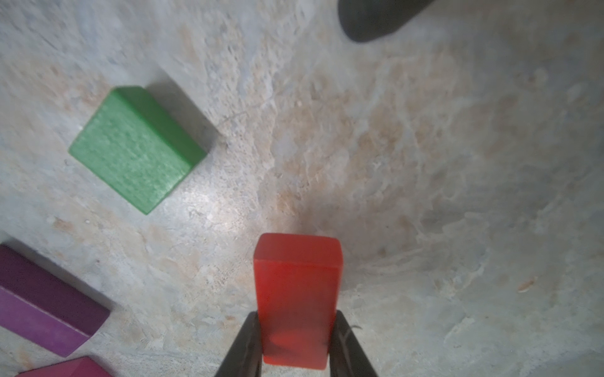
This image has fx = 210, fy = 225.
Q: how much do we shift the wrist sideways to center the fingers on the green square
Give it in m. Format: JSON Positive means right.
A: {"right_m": -0.054}
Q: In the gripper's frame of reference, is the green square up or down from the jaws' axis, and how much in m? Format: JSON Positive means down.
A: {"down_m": -0.070}
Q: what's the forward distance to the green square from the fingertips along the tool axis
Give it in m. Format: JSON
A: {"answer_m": 0.009}
